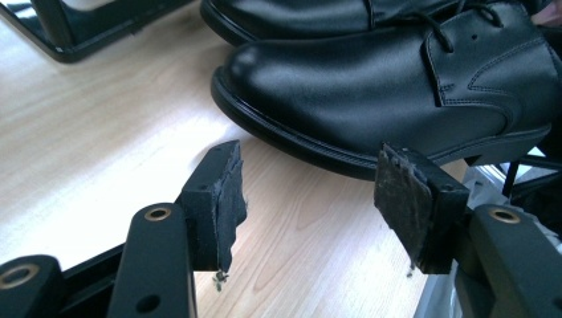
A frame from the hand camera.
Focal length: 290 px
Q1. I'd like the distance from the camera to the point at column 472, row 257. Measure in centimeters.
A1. 6.8 centimeters

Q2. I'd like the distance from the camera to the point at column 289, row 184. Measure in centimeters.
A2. 25.6 centimeters

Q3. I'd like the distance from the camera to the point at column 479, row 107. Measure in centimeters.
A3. 19.6 centimeters

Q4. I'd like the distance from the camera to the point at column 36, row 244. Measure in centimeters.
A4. 17.7 centimeters

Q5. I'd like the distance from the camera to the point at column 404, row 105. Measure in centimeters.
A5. 18.7 centimeters

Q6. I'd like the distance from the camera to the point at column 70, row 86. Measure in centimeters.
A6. 22.2 centimeters

